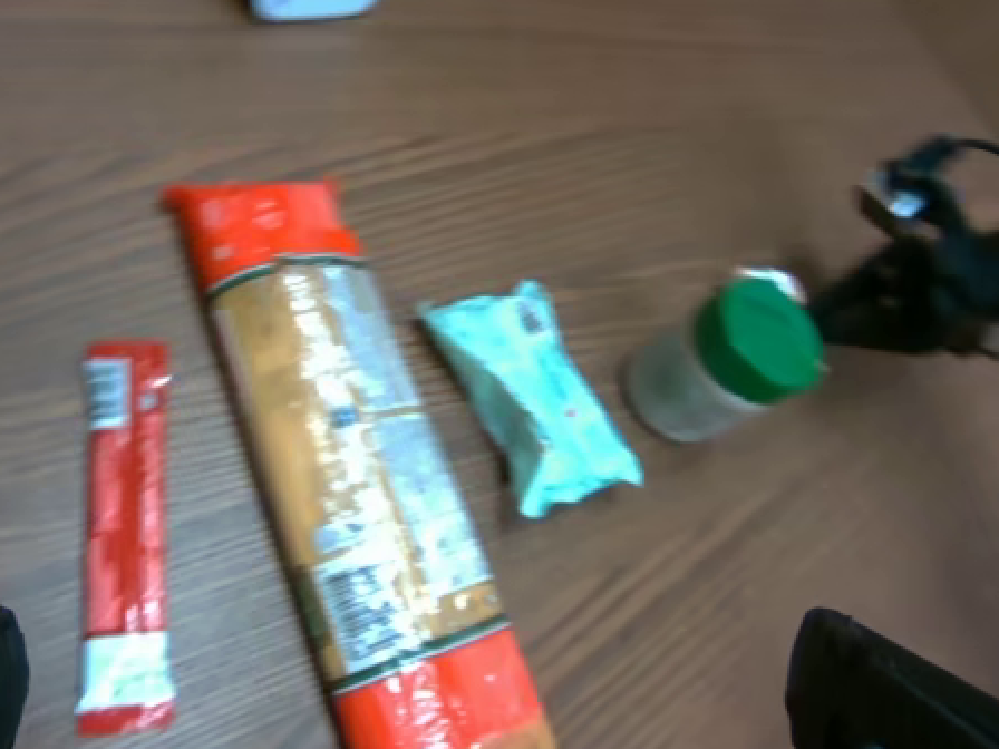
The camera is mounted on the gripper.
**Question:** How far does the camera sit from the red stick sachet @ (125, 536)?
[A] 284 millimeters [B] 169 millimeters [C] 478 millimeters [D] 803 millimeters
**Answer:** A

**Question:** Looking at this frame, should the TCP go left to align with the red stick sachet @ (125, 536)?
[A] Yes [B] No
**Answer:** A

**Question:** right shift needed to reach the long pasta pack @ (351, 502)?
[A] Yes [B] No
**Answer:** B

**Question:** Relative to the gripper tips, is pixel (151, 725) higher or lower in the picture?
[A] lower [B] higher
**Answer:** A

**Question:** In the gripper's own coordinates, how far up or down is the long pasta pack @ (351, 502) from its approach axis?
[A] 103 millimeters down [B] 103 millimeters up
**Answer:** A

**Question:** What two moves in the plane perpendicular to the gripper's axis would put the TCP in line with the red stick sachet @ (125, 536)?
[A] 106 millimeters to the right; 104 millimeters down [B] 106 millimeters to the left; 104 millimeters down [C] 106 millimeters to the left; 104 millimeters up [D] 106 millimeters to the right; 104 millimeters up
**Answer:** B

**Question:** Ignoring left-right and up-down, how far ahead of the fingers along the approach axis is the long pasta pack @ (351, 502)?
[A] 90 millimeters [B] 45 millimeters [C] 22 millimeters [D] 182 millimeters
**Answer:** D

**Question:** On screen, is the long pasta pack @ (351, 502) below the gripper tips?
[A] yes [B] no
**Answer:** B

